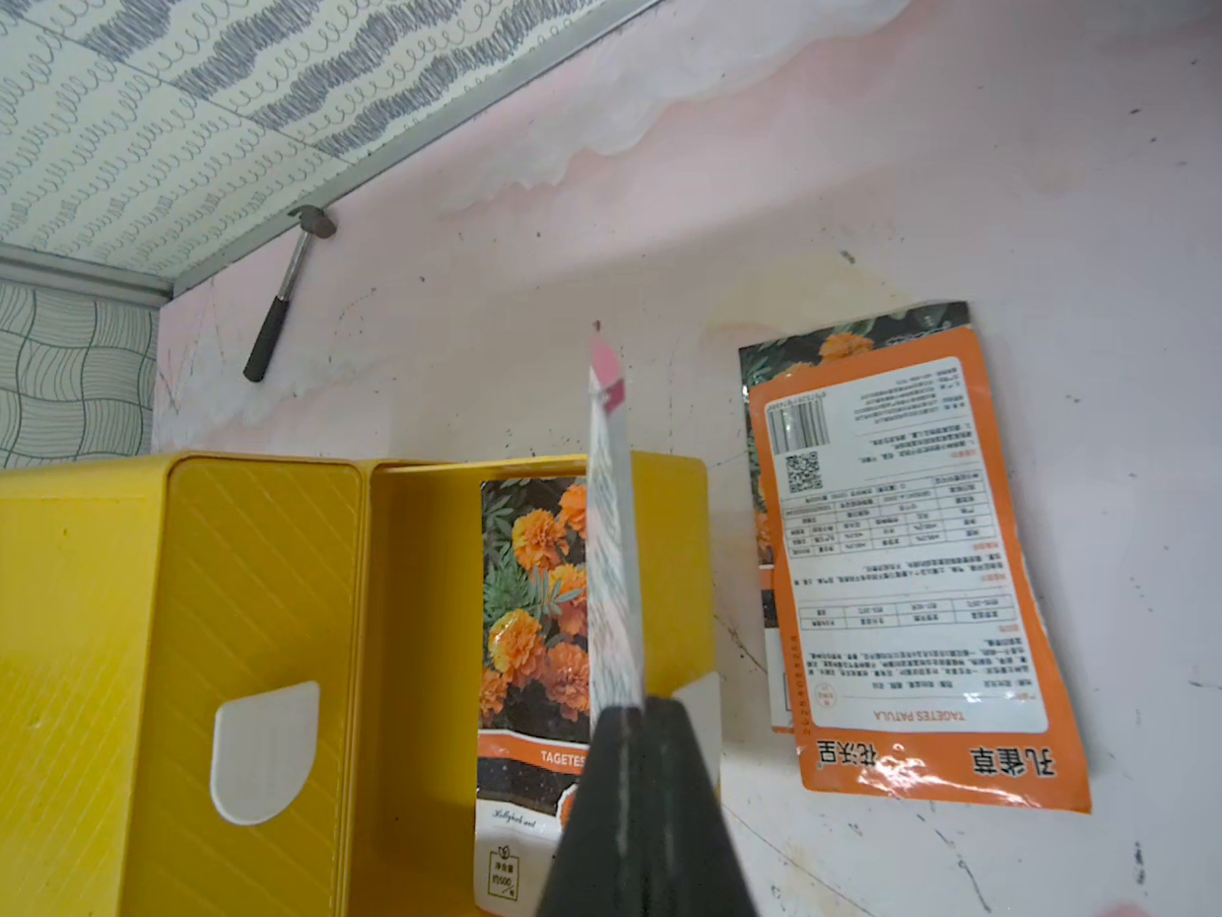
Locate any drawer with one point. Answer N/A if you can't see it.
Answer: (675, 562)
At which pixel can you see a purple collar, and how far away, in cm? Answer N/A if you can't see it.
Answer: N/A
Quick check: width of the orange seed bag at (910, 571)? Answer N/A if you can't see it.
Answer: About 10.8 centimetres
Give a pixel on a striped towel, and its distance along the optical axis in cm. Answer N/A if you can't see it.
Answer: N/A
